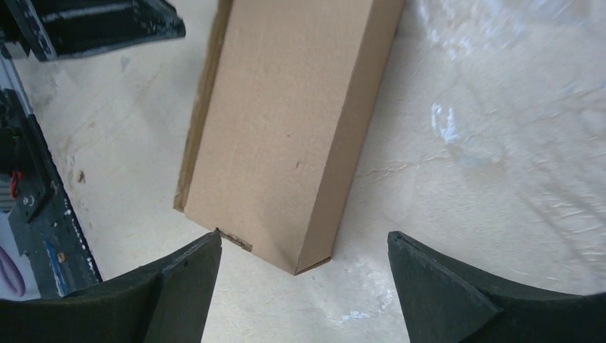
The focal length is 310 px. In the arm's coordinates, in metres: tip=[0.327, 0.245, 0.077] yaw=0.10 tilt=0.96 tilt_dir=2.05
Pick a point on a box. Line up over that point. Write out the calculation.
Box: at (295, 63)
Going straight down, the gripper lands at: (350, 219)
Error right in the image ≈ -0.012 m
Error up in the image ≈ 0.089 m
Image right, in the arm's axes = (cos(yaw), sin(yaw)) = (cos(0.10), sin(0.10)) = (0.995, 0.100)
Image up, in the arm's axes = (-sin(yaw), cos(yaw)) = (-0.100, 0.995)
Move = error right × image right + error up × image up = -0.012 × (0.995, 0.100) + 0.089 × (-0.100, 0.995) = (-0.021, 0.087) m
Target = tip + move = (0.327, 0.245) + (-0.021, 0.087) = (0.306, 0.332) m
Length of the move = √((-0.021)² + 0.087²) = 0.089 m
Lined up already (within 0.02 m)? 0.089 ≥ 0.02, so no
